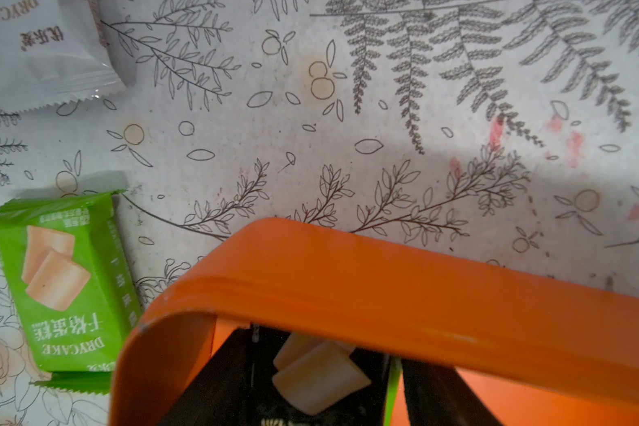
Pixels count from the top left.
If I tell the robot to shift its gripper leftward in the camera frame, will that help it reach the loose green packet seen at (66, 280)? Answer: yes
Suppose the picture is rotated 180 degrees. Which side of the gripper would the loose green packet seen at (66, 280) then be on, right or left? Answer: right
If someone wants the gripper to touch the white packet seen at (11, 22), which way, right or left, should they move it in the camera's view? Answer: left
